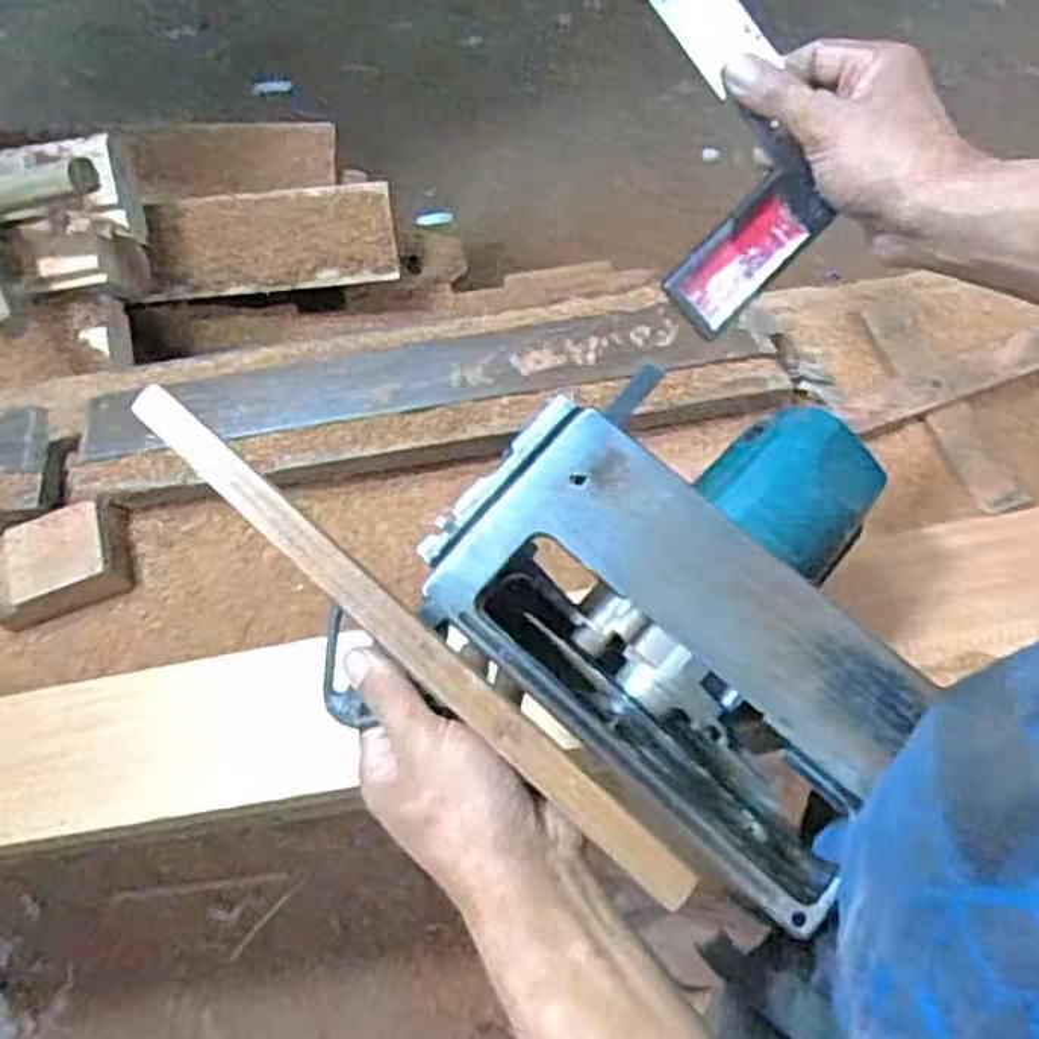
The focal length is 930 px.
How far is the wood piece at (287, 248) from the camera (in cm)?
103.9
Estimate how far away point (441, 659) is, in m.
0.39
